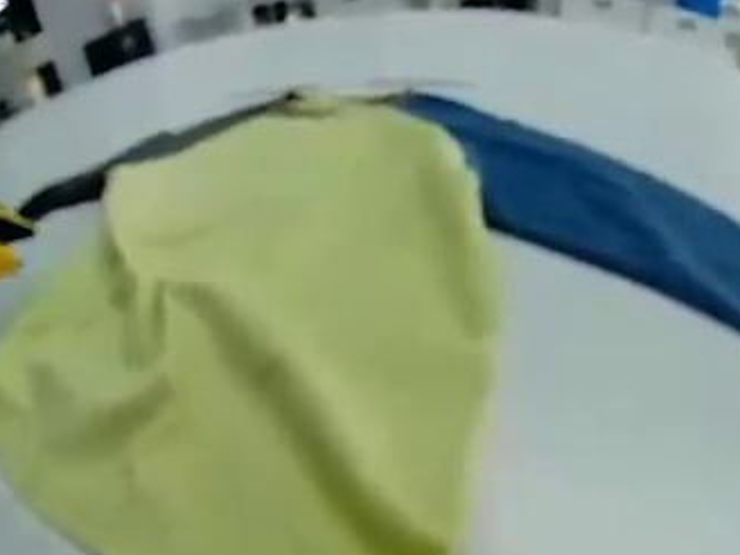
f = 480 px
Measured in 3D, the distance from the blue sleeve at (691, 276) to the point at (161, 177) is 13.5 inches.
Measured in 3D, the distance from the point at (646, 156) to the point at (626, 531) is 11.0 inches.
Measured in 3D, the distance from the point at (479, 520) to the point at (91, 538) is 5.5 inches.
Measured in 3D, the distance from the point at (355, 316) to the point at (497, 490) is 3.6 inches.
